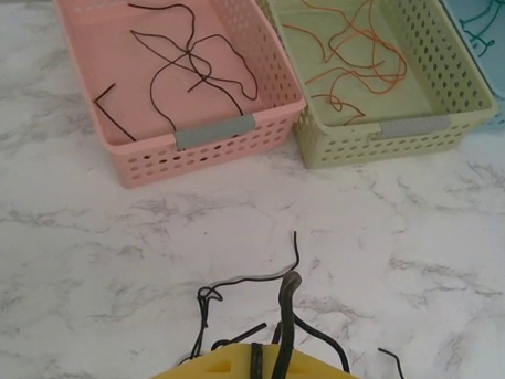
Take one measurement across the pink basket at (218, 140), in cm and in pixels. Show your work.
Physical span: about 23.1 cm
Edges: (82, 84), (269, 25)
Apparent span = sqrt((269 - 82)^2 + (84 - 25)^2) = 196 px
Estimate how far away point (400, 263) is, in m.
0.461
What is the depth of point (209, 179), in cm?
48.1
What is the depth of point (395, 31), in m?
0.601
